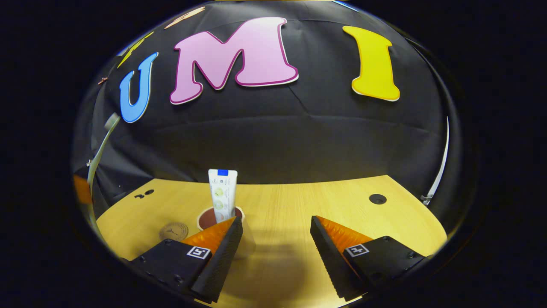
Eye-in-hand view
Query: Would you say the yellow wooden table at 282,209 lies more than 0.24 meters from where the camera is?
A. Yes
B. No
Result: A
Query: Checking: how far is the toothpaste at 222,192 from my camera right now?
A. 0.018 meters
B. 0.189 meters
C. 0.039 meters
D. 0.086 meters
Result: B
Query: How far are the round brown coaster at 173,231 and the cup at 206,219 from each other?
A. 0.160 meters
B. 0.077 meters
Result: A
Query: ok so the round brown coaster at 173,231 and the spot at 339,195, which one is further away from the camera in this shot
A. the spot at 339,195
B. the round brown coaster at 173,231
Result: A
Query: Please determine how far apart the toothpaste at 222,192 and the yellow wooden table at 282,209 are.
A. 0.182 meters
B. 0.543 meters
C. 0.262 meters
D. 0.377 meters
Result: A
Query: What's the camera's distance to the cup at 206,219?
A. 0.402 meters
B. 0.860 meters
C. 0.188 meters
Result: C
